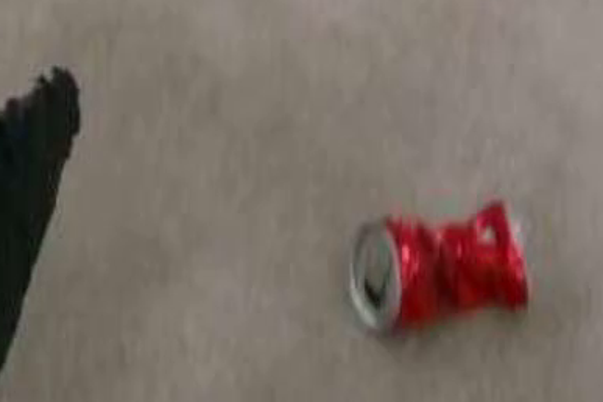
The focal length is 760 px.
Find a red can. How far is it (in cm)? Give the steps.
Position in the image: (443, 268)
Edge pixels: (351, 280), (524, 256)
Span in pixels = sqrt((524 - 351)**2 + (280 - 256)**2) = 175 px
Physical span ~ 11.6 cm
Depth = focal length * physical span / span in pixels = 760 * 11.6 / 175 = 50.4 cm
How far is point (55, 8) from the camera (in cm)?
66.4
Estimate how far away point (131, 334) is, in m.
0.477
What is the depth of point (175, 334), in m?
0.483
